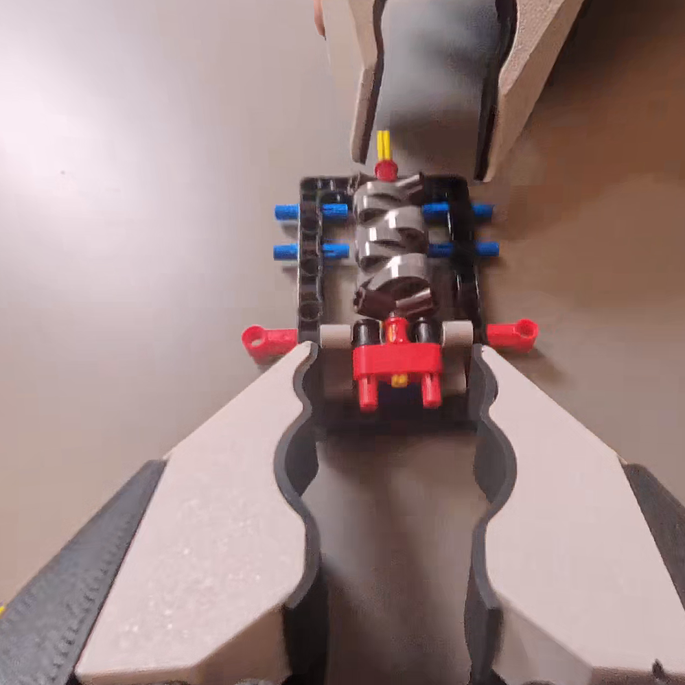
Give an estimate of the distance between the spot at pixel (471, 618) and the spot at pixel (332, 495).
Options: 0.9 inches | 1.9 inches
-> 1.9 inches
Give an estimate of the distance between the spot at pixel (571, 276) and the spot at pixel (167, 470).
Options: 9.5 inches | 5.7 inches
-> 5.7 inches
Give an estimate of the distance between the spot at pixel (346, 70) and the spot at pixel (278, 648).
Options: 25.4 inches | 15.5 inches | 9.5 inches | 5.8 inches
-> 5.8 inches
Which has the larger distance to the camera, the spot at pixel (167, 470) or the spot at pixel (346, 70)?
Options: the spot at pixel (167, 470) | the spot at pixel (346, 70)
-> the spot at pixel (346, 70)
What distance separates the spot at pixel (571, 276) from the camera?
Options: 7.2 inches | 32.0 inches | 15.1 inches | 67.5 inches
-> 7.2 inches
Give the depth of the spot at pixel (471, 618) relative to the camera.
Options: 5.1 inches | 3.4 inches | 2.3 inches
-> 5.1 inches
How much farther from the camera is the spot at pixel (332, 495) than the spot at pixel (278, 648)?
Options: 1.5 inches | 3.4 inches
-> 3.4 inches
Is the spot at pixel (364, 167) less than 20 inches away from where the picture was taken?
Options: Yes | No
-> Yes
